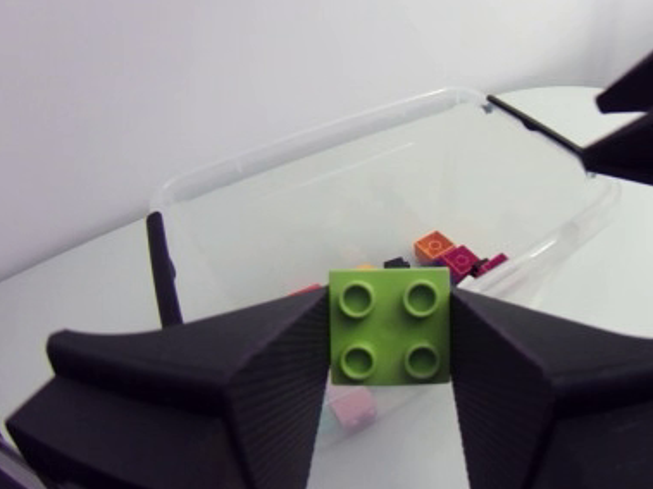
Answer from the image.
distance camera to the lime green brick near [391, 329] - 10.1cm
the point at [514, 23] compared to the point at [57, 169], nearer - the point at [57, 169]
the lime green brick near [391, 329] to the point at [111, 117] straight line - 48.3cm
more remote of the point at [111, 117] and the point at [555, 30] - the point at [555, 30]
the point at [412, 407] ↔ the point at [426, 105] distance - 25.9cm
